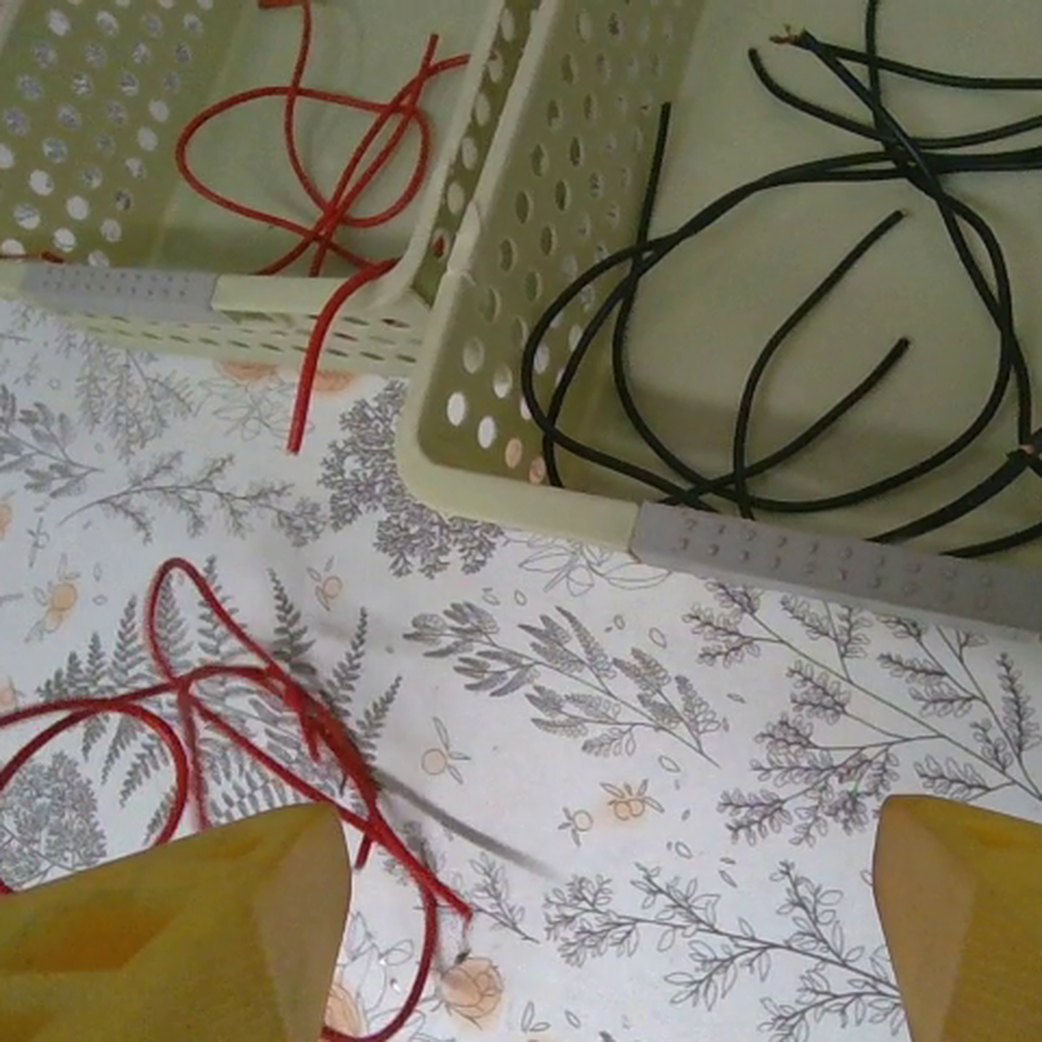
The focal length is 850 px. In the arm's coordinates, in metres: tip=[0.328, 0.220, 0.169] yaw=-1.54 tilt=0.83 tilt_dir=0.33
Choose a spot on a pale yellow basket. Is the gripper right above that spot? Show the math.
Pale yellow basket: at (57, 168)
Where the gripper would land: (779, 826)
Gap right in the picture: about -0.249 m
Gap up in the picture: about 0.245 m
Picture right, in the arm's axes = (cos(yaw), sin(yaw)) = (cos(-1.54), sin(-1.54)) = (0.031, -1.000)
Picture up, in the arm's axes = (-sin(yaw), cos(yaw)) = (1.000, 0.031)
Move = gap right * picture right + gap up * picture up = -0.249 * (0.031, -1.000) + 0.245 * (1.000, 0.031) = (0.237, 0.257) m
New position = tip + move = (0.328, 0.220) + (0.237, 0.257) = (0.565, 0.477) m
Length of the move = sqrt(0.237^2 + 0.257^2) = 0.350 m
Lined up (within 0.02 m)? 0.350 >= 0.02, so no
